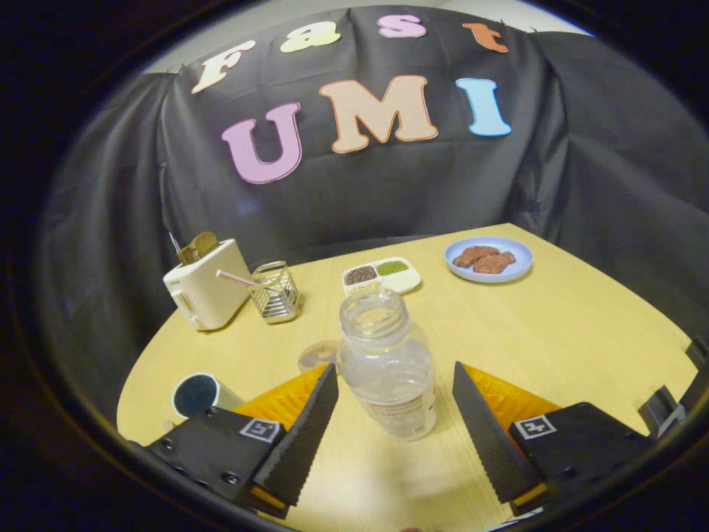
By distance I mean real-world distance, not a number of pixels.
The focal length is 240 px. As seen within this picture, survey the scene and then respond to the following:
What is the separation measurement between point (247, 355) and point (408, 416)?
33.9 cm

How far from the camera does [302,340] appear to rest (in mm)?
391

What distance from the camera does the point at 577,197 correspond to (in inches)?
22.61

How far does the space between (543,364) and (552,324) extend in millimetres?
88

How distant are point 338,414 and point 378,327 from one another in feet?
0.633

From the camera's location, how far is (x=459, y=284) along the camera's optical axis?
429 millimetres

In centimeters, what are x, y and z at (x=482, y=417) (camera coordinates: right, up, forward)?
(5.2, -7.7, 7.5)

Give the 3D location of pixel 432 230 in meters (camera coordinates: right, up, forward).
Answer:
(0.268, 0.144, 0.807)

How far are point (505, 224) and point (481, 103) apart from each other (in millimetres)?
528

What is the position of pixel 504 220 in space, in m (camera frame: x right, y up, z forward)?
(0.517, 0.192, 0.718)

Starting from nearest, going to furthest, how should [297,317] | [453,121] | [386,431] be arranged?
1. [386,431]
2. [297,317]
3. [453,121]

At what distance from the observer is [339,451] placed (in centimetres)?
18.4

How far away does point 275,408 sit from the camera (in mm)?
92

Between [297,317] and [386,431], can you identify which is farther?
[297,317]

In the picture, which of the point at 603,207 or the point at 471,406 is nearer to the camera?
the point at 471,406

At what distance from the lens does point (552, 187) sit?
59.6 centimetres

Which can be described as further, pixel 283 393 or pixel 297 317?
pixel 297 317

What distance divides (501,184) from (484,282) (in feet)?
1.678

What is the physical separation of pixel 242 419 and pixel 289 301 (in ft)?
1.272

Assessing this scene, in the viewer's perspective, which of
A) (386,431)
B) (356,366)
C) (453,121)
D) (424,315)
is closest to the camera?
(356,366)

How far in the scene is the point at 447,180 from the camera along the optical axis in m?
0.723

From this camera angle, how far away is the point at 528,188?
64.2cm

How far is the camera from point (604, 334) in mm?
190
